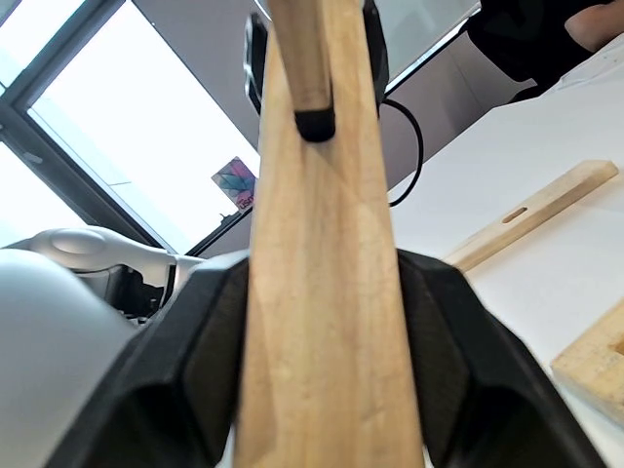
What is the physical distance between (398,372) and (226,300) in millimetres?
43

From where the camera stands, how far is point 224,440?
0.068 m

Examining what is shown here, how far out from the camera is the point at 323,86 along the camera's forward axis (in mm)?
88

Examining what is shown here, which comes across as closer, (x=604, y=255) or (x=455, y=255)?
(x=604, y=255)

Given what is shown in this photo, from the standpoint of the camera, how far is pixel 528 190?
424 mm

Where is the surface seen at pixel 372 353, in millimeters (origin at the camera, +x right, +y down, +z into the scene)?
(14, 25, 71)

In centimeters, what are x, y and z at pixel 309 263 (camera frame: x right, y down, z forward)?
(-0.2, 0.4, 8.3)

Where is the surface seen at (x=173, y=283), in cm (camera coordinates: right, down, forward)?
(-13.5, 3.3, 28.0)

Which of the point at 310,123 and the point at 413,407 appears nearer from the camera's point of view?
the point at 413,407

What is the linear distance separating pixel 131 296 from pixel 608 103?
2.323 ft

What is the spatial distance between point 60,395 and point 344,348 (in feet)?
0.584

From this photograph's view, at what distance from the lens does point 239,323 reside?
0.245 ft

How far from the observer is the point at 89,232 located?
253 millimetres

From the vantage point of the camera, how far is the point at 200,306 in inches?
2.49

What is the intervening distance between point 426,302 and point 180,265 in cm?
27.4

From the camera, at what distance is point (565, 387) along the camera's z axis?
206mm

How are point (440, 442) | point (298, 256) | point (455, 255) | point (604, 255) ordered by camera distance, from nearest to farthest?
point (440, 442), point (298, 256), point (604, 255), point (455, 255)

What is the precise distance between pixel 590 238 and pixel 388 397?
0.346 m

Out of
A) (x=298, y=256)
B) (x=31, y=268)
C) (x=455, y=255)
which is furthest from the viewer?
(x=455, y=255)

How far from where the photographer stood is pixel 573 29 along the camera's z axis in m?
0.737

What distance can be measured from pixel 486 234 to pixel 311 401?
39.3cm

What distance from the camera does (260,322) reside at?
7.7 cm
